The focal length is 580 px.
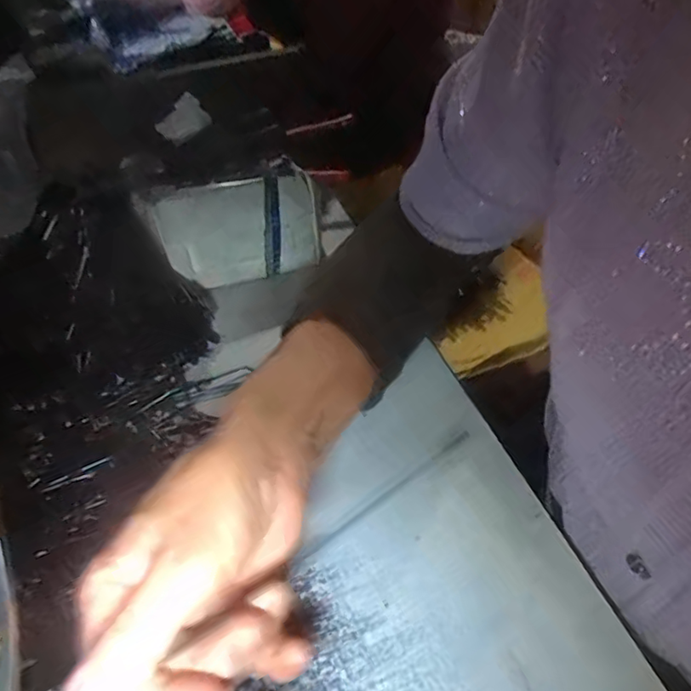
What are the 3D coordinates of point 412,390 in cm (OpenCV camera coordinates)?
(4.1, 2.8, 35.8)

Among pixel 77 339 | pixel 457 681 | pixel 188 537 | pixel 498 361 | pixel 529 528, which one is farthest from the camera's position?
pixel 498 361

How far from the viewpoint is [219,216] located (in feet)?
1.39

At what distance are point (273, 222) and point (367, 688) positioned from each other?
318 millimetres

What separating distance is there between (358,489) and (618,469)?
13.6cm

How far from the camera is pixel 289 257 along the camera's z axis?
462mm

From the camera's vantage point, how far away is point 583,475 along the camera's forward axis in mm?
263

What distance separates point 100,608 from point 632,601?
22.1cm

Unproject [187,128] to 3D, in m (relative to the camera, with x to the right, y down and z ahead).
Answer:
(-0.144, -0.198, 0.530)

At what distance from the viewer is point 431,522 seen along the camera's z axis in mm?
298

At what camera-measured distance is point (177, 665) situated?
7.93 inches

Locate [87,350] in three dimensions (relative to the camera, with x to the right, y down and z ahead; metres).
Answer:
(-0.165, 0.003, 0.371)

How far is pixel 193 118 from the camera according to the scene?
0.53 metres

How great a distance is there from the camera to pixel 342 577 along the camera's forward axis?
0.28m

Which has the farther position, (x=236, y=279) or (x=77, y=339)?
(x=236, y=279)

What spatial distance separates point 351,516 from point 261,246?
0.764 ft

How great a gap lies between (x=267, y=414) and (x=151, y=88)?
0.39 meters

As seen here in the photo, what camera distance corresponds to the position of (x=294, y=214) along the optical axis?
447 millimetres

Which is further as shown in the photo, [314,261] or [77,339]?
[314,261]

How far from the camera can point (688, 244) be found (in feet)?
0.59

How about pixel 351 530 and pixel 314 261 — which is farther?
pixel 314 261

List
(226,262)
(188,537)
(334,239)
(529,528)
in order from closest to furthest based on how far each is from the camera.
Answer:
(188,537) → (529,528) → (226,262) → (334,239)

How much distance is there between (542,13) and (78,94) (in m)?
0.37
